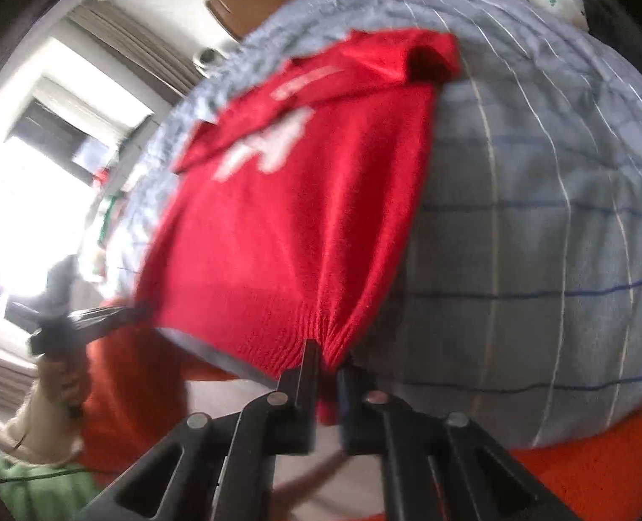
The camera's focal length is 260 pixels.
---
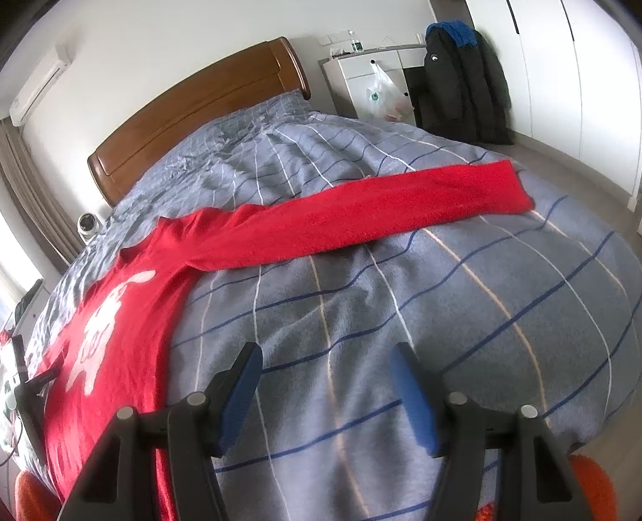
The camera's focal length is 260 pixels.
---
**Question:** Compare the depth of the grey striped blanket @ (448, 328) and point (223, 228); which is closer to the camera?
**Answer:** the grey striped blanket @ (448, 328)

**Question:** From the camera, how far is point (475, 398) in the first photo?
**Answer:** 0.105 m

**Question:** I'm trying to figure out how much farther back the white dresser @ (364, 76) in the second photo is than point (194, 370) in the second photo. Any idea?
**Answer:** 1.109 m

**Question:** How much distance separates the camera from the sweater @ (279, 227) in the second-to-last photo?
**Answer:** 0.181 m

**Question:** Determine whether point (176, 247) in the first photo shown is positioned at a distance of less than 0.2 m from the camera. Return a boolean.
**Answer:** false

